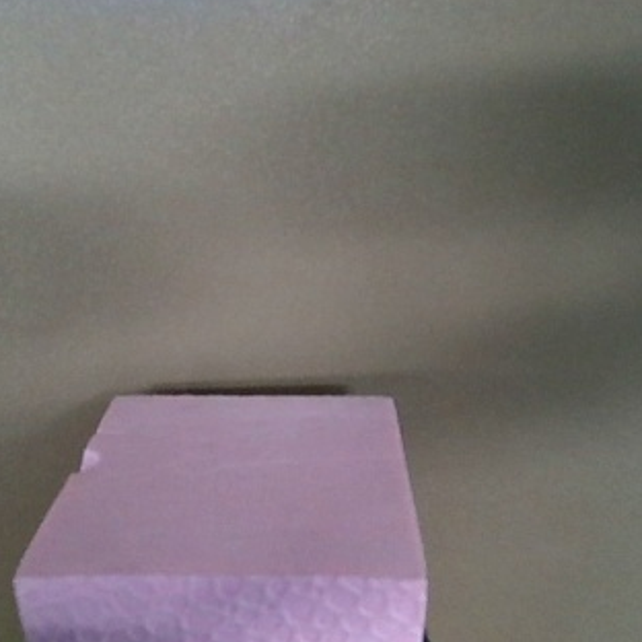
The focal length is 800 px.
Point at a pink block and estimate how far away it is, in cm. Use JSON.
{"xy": [223, 579], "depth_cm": 11.5}
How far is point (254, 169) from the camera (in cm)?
16.7
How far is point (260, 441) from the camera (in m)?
0.15
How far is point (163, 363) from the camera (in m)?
0.18
